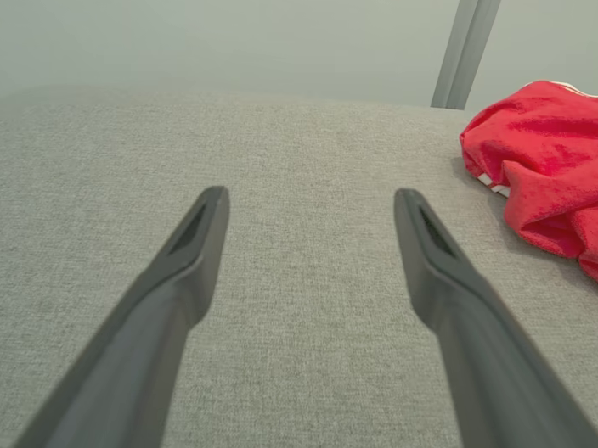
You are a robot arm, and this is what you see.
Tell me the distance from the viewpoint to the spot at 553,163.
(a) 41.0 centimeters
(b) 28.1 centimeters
b

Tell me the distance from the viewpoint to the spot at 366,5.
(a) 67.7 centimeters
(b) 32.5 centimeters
a

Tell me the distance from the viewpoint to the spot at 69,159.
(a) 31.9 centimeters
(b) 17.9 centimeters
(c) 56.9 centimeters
a

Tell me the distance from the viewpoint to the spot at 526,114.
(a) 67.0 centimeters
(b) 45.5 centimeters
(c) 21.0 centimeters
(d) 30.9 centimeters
d

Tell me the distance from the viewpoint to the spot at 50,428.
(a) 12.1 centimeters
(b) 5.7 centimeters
b

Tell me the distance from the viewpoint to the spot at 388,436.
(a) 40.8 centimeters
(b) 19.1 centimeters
b

